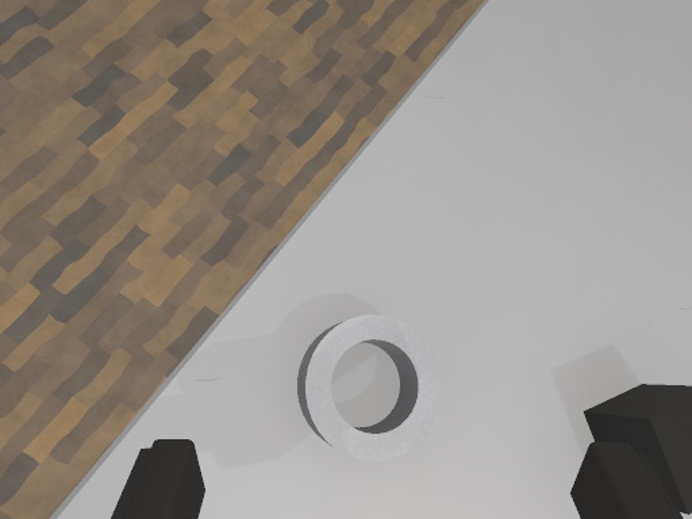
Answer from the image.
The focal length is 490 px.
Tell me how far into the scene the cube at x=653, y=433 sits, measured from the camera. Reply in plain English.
It's 17.6cm away.
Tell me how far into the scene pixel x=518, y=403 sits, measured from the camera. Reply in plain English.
It's 20.2cm away.
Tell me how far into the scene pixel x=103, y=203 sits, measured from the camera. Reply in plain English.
It's 105.5cm away.
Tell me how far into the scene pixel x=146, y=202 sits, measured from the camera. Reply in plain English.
It's 107.8cm away.
